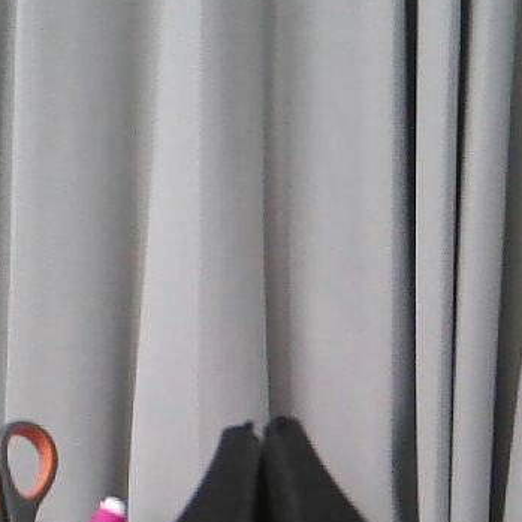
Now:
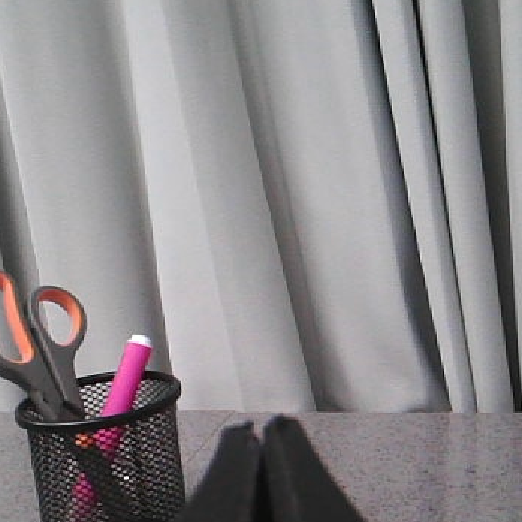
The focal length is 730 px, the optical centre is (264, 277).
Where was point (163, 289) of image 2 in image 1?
[138, 402]
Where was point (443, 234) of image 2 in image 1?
[444, 406]
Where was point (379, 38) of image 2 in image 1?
[412, 195]
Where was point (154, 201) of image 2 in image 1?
[148, 309]
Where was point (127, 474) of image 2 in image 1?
out of view
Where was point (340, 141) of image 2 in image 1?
[353, 287]
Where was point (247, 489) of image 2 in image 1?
on the gripper
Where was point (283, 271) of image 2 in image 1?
[269, 407]
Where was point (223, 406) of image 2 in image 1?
out of view
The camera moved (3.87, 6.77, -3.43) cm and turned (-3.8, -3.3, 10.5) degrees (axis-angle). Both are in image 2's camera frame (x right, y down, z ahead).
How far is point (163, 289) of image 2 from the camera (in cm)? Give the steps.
Same point in image 1: (138, 402)
Lens distortion: small
Without the rotation = (138, 402) rotated by (3.8, 3.3, -10.5) degrees = (202, 369)
Parallax in y = 369 - 289 = 80 px
Pixels from centre = 369 - 277 = 92 px
Depth = (focal length * move down - pixels from centre * move ahead) / parallax = (730 * 6.77 - 92 * (-3.43)) / 80 = (4942.1 - (-315.56)) / 80 = 5257.66 / 80 = 65.7 cm
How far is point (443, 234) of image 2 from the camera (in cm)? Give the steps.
Same point in image 1: (444, 406)
Lens distortion: small
Without the rotation = (444, 406) rotated by (3.8, 3.3, -10.5) degrees = (504, 320)
Parallax in y = 320 - 234 = 86 px
Pixels from centre = 320 - 277 = 43 px
Depth = (focal length * move down - pixels from centre * move ahead) / parallax = (730 * 6.77 - 43 * (-3.43)) / 86 = (4942.1 - (-147.49)) / 86 = 5089.59 / 86 = 59.2 cm
